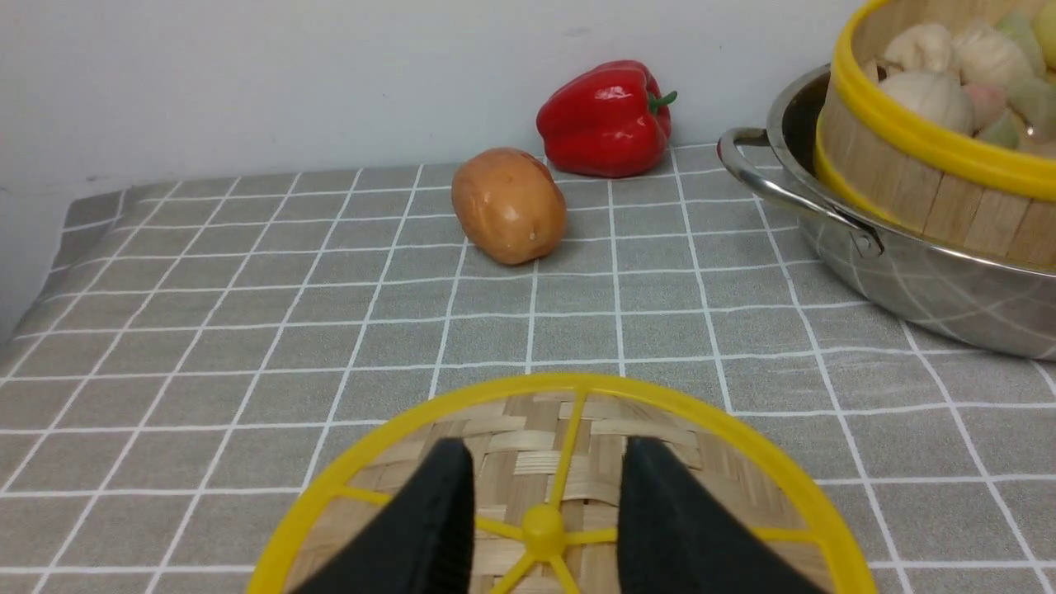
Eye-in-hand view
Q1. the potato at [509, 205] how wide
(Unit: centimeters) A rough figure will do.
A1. 6 cm

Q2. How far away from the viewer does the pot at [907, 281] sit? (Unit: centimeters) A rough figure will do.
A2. 32 cm

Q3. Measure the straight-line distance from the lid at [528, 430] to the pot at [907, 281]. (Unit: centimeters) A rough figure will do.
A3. 17 cm

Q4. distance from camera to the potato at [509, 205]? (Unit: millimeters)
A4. 383 mm

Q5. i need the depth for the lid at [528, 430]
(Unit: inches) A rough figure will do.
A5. 12 in

